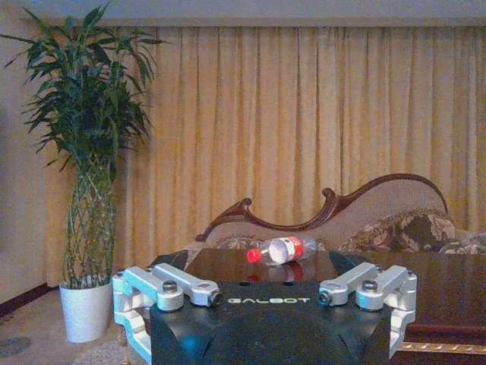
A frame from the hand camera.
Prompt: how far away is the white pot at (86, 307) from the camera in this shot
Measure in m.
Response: 1.847 m

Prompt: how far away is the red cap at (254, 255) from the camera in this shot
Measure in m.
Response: 0.677 m

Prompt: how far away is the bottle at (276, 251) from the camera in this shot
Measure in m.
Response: 0.730 m

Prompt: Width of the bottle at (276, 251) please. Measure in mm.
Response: 58 mm

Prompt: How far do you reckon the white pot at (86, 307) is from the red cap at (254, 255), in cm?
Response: 165.4 cm

